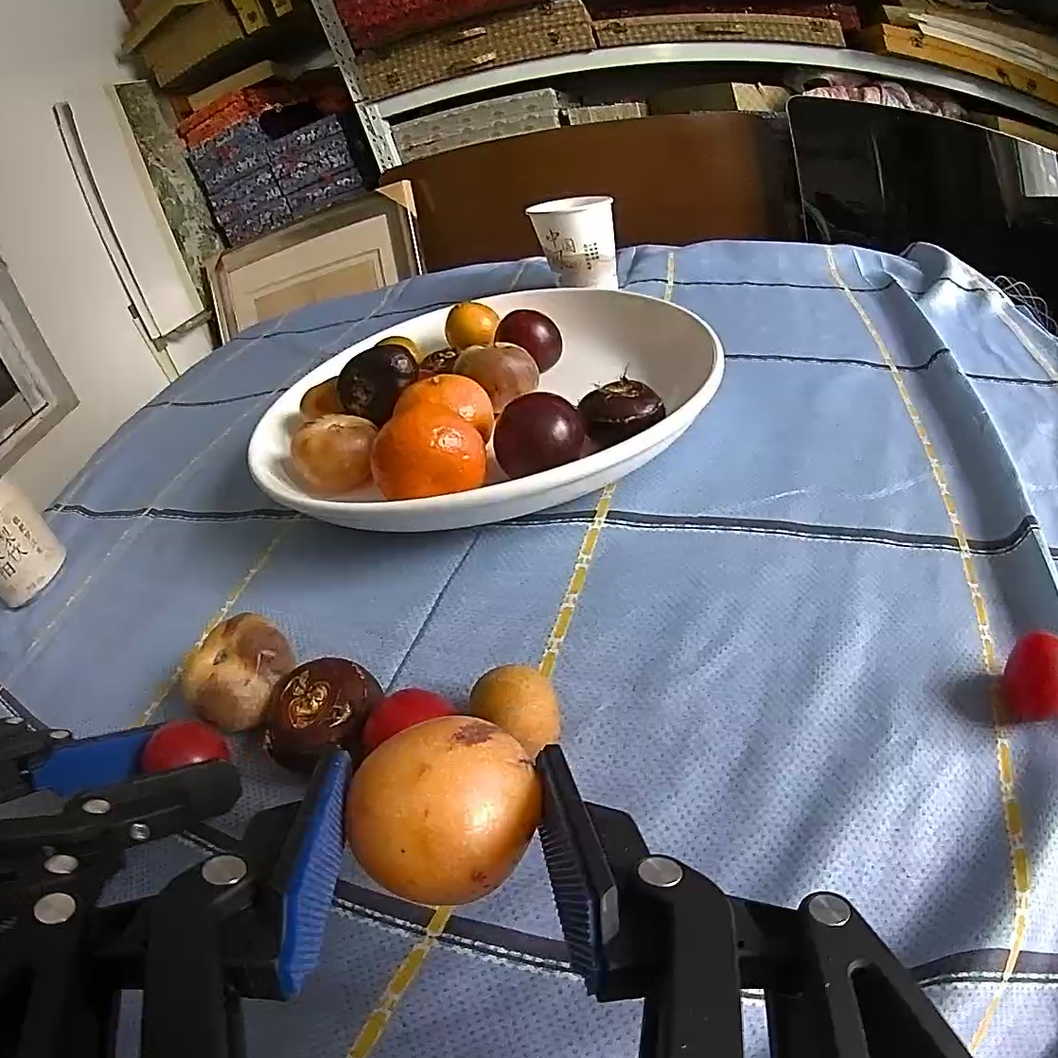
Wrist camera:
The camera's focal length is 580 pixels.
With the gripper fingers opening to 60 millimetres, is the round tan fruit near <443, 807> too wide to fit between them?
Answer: no
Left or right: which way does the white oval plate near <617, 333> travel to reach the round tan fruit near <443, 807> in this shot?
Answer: left
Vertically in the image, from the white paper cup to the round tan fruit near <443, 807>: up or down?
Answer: down
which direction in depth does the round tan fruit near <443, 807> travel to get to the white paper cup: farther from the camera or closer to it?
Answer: farther
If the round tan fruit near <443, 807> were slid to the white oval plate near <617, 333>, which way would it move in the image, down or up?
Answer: up
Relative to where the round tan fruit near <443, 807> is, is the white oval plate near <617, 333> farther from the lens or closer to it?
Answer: farther
